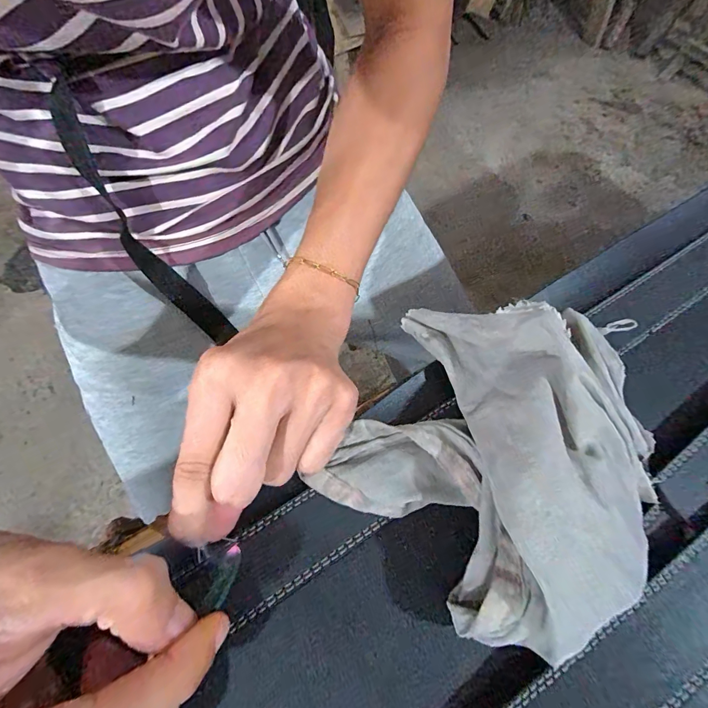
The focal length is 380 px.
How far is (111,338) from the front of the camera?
335mm

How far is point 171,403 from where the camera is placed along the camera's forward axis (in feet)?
1.20

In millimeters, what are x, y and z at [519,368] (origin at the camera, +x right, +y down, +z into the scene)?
(80, 7, 184)

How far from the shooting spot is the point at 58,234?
12.76 inches

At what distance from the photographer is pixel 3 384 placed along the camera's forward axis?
38.63 inches

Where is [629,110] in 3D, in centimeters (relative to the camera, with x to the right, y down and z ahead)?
(129.5, -114.3, 172.8)

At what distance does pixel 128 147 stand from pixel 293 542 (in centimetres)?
31.3

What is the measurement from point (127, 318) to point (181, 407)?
0.10 m

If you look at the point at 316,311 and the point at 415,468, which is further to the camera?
the point at 316,311

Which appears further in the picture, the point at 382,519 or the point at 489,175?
the point at 489,175

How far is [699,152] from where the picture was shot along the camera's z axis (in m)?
1.57

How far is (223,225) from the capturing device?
0.35m

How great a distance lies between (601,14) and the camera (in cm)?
190.2

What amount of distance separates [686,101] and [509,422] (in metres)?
2.56

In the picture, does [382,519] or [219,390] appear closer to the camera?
[219,390]

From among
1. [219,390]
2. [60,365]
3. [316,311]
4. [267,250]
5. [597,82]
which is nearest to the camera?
[219,390]

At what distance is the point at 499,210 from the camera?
143.9cm

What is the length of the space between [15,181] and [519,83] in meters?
2.02

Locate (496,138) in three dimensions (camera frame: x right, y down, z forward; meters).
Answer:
(0.607, -0.919, 1.567)

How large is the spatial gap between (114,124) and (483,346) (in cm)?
31.3

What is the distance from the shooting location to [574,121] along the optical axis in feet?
5.45

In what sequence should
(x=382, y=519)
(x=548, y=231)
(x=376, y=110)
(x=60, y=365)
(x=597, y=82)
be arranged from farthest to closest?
(x=597, y=82) > (x=548, y=231) > (x=60, y=365) > (x=376, y=110) > (x=382, y=519)

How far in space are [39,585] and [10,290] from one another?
140.0 centimetres
